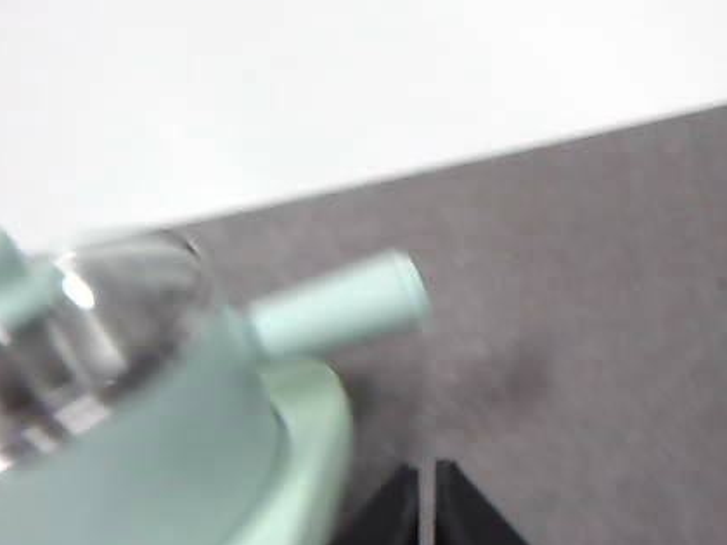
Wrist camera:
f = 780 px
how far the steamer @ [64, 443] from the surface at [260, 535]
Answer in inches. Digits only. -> 3.5
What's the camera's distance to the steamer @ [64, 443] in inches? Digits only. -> 10.5
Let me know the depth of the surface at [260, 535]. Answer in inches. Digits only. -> 12.3
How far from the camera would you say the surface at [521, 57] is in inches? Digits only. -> 26.7
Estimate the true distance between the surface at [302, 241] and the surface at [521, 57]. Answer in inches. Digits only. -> 9.8
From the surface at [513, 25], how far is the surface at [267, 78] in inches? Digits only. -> 9.0
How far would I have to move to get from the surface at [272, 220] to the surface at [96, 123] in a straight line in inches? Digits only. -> 8.0
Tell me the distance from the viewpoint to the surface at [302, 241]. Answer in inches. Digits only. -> 27.4
